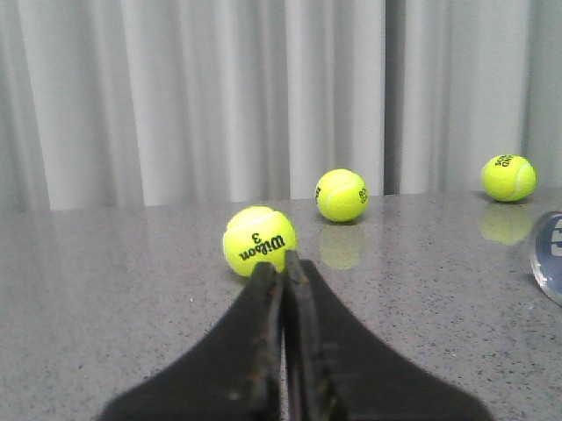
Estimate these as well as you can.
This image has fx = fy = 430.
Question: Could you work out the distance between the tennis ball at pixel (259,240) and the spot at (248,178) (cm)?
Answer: Approx. 30.9 cm

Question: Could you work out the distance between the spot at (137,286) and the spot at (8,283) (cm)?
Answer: Approx. 13.3 cm

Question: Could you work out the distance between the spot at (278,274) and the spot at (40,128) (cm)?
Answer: Approx. 63.4 cm

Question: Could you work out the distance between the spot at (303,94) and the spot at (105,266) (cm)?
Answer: Approx. 36.3 cm

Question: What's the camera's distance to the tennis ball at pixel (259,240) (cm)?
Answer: Approx. 37.5 cm

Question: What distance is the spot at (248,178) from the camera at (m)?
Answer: Approx. 0.675 m

